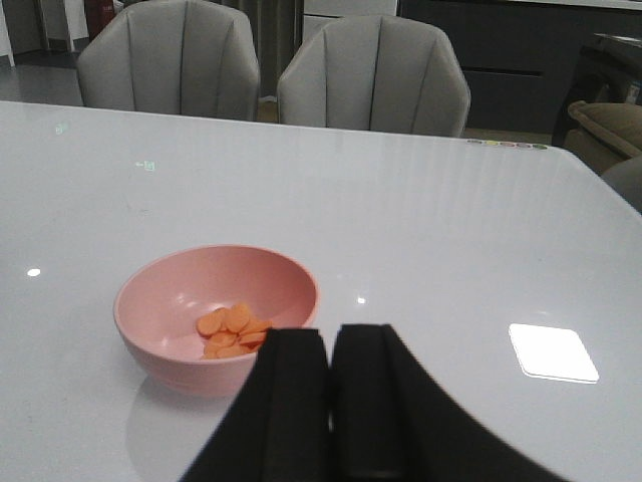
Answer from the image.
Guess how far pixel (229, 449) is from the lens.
7.3 centimeters
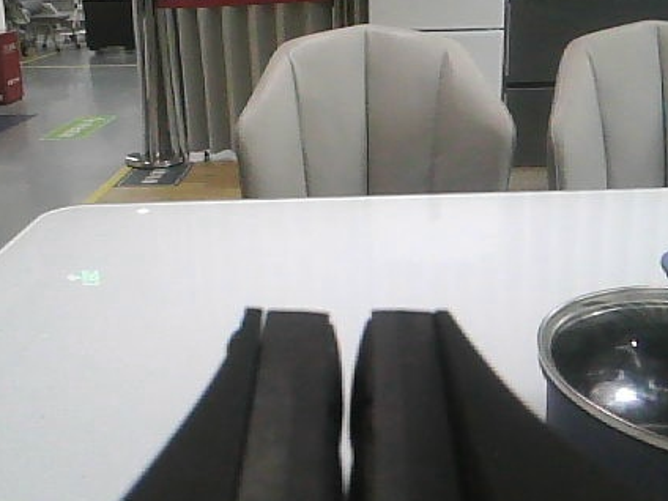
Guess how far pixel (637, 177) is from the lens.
133.7 centimeters
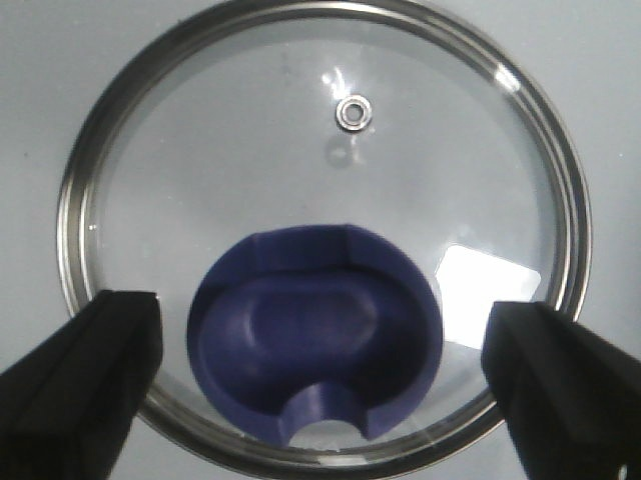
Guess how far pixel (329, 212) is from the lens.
16.6 centimeters
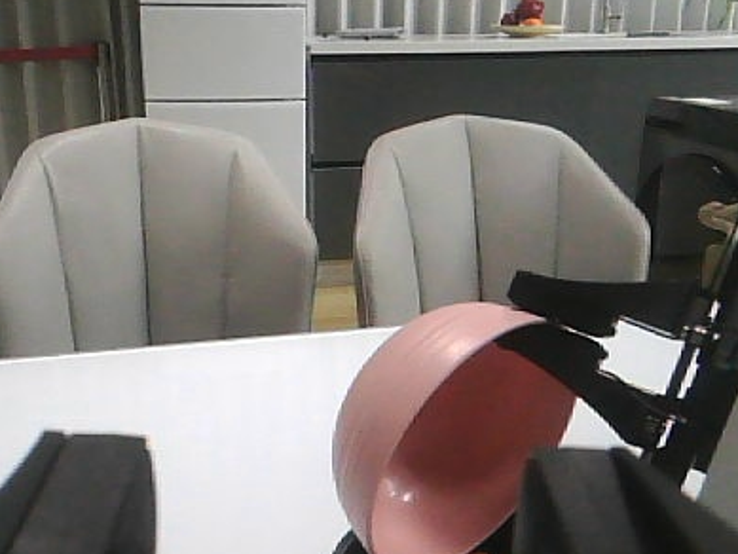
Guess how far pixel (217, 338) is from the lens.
140.1 centimeters
